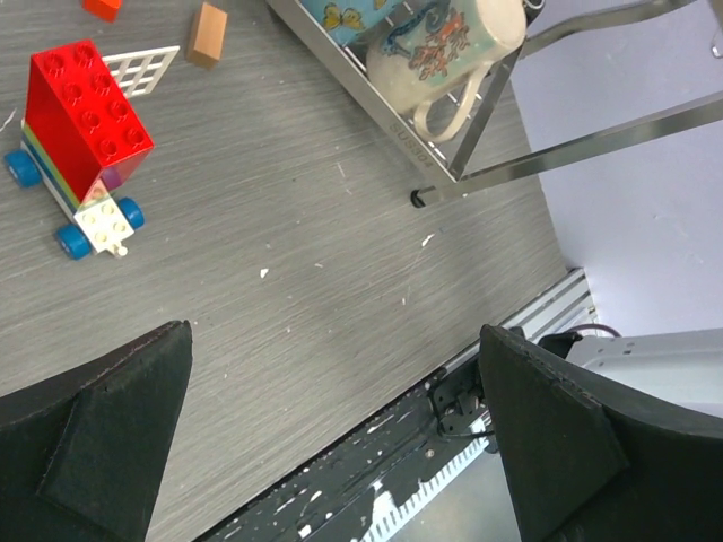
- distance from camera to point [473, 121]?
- 0.617 m
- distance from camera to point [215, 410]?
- 0.437 m
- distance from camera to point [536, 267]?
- 0.764 m
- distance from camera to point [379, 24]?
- 0.507 m
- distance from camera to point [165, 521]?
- 0.402 m
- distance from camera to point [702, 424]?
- 0.074 m
